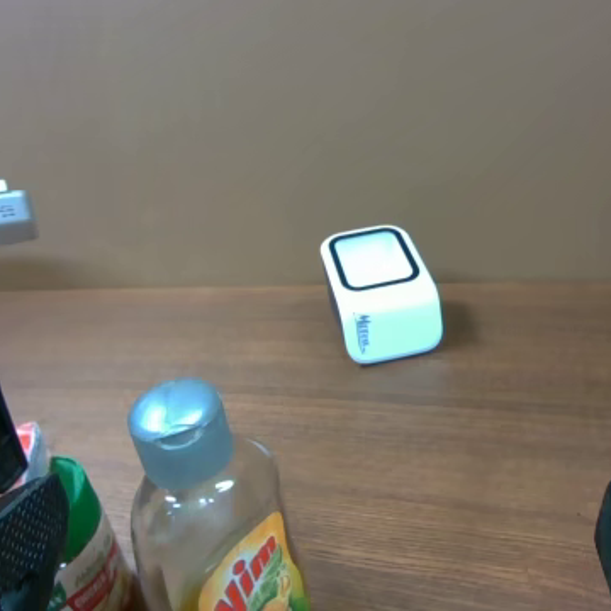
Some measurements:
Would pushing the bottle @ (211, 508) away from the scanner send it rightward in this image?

no

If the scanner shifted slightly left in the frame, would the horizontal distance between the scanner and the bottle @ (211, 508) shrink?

yes

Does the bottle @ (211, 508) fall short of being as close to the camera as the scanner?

no

